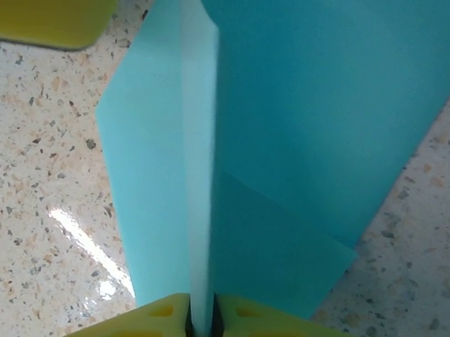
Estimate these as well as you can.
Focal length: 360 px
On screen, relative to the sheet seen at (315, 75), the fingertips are lower.
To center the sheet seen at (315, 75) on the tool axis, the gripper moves 33 millimeters right and 53 millimeters up.
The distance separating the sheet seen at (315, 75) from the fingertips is 74 millimeters.
